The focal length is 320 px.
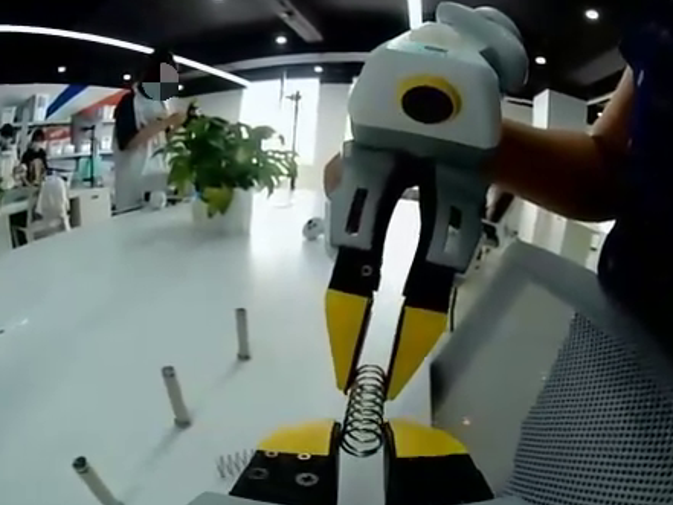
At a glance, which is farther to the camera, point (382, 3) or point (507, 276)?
point (382, 3)

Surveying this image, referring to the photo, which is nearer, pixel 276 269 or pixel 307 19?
pixel 276 269

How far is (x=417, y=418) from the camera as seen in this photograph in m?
0.252

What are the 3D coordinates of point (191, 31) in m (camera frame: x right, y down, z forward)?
(-2.268, -3.330, 3.669)

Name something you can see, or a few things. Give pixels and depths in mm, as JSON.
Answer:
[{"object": "potted plant", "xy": [225, 160], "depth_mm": 763}]

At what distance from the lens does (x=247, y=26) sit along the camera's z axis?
3.807 metres

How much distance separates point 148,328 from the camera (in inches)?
14.40

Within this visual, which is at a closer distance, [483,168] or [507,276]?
[483,168]

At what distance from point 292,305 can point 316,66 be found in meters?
5.833

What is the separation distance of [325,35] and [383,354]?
5.208m

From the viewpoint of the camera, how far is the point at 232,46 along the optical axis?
174.60 inches

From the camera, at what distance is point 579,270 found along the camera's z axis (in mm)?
206

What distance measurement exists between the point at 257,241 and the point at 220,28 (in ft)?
15.439

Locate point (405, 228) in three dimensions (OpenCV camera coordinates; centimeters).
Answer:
(23.4, -8.5, 109.1)

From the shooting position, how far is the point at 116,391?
0.805 ft

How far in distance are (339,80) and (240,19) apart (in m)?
2.191

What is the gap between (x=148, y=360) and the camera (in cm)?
30.2

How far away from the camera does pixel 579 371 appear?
0.161 meters
